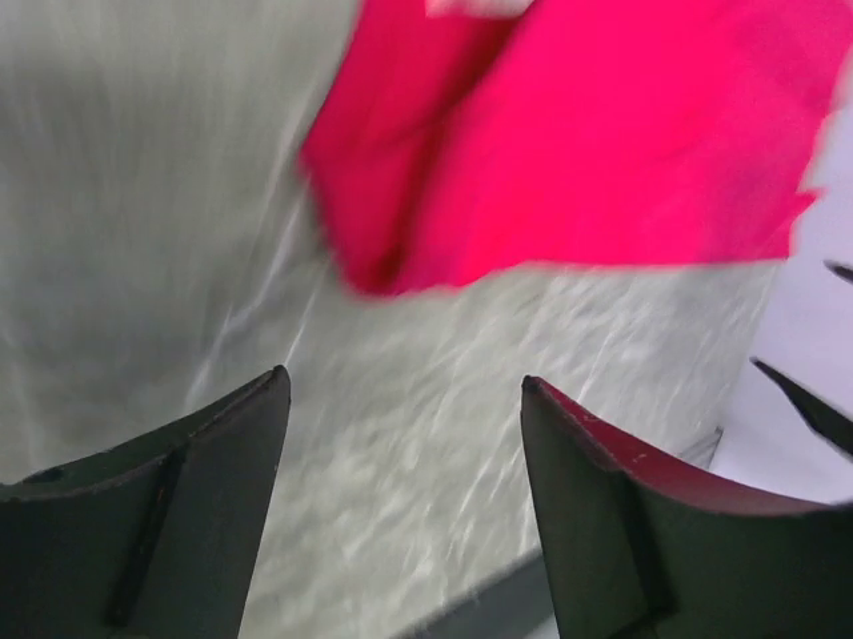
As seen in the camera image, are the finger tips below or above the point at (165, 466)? above
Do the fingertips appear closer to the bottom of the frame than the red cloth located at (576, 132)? yes
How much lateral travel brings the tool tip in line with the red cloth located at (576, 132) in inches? 3 inches to the right
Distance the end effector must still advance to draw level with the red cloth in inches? 6 inches
